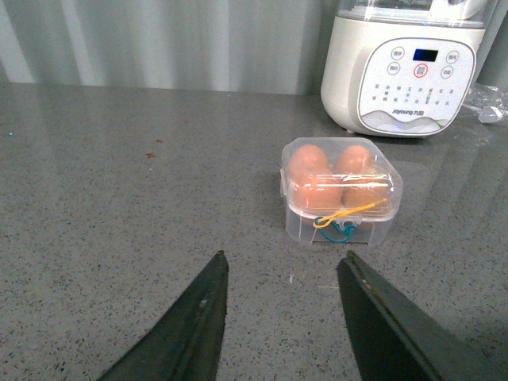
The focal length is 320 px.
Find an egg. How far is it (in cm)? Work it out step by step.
Location: (355, 159)
Edges: (336, 159), (373, 159)
Apparent size = 373 − 336 = 37 px
True size ≈ 3.4 cm
Distance = focal length × true size ÷ apparent size = 320 × 3.4 ÷ 37 = 29.4 cm
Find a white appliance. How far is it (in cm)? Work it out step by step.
Location: (401, 61)
Edges: (325, 68), (474, 68)
Apparent size = 474 − 325 = 149 px
True size ≈ 21.0 cm
Distance = focal length × true size ÷ apparent size = 320 × 21.0 ÷ 149 = 45.1 cm
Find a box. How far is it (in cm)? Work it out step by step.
Location: (341, 186)
Edges: (281, 189), (402, 192)
Apparent size = √((402 − 281)² + (192 − 189)²) = 121 px
True size ≈ 10.1 cm
Distance = focal length × true size ÷ apparent size = 320 × 10.1 ÷ 121 = 26.7 cm
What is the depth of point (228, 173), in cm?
38.6
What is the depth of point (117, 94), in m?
0.66
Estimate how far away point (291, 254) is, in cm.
27.1
